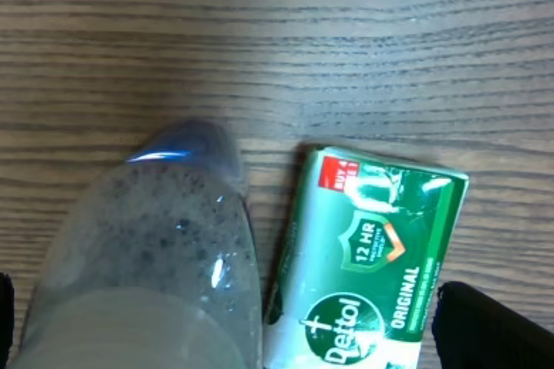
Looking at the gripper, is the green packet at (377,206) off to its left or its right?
right
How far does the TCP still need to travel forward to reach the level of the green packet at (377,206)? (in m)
0.061 meters
